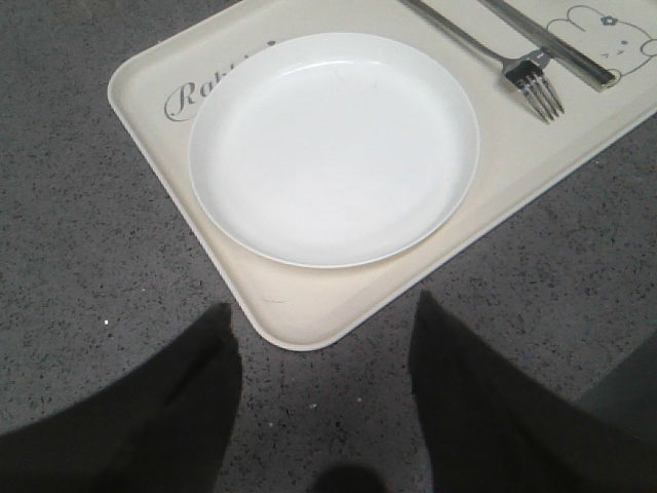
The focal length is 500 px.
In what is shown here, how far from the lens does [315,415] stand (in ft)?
0.851

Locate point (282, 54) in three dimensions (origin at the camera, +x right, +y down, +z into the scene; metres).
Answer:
(-0.034, -0.123, 0.367)

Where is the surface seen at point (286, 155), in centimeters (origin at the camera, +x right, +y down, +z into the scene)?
(-2.9, -4.6, 33.9)

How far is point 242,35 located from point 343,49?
8.9cm

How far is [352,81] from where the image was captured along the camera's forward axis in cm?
36.5

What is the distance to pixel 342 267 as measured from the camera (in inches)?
11.26

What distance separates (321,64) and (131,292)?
206mm

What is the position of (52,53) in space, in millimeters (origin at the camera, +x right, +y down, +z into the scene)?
(-226, -138, 414)

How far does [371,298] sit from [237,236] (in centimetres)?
8.7

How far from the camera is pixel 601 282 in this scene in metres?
0.280

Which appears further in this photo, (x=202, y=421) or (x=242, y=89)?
(x=242, y=89)

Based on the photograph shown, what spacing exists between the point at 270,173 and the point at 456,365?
0.836 feet

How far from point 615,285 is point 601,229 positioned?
0.035 meters

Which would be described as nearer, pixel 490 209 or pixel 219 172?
pixel 490 209

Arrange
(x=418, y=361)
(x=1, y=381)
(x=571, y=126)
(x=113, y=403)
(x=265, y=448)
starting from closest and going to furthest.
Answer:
(x=113, y=403)
(x=418, y=361)
(x=265, y=448)
(x=1, y=381)
(x=571, y=126)

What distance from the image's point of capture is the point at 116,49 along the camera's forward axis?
1.346 ft

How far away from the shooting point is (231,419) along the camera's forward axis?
0.358ft

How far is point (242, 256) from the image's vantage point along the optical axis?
12.07 inches

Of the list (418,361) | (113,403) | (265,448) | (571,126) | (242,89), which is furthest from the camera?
(242,89)

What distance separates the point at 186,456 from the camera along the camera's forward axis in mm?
85

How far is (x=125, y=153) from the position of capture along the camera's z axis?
35.5 cm

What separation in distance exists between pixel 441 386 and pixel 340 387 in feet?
0.575

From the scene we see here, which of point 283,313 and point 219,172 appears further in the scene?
point 219,172
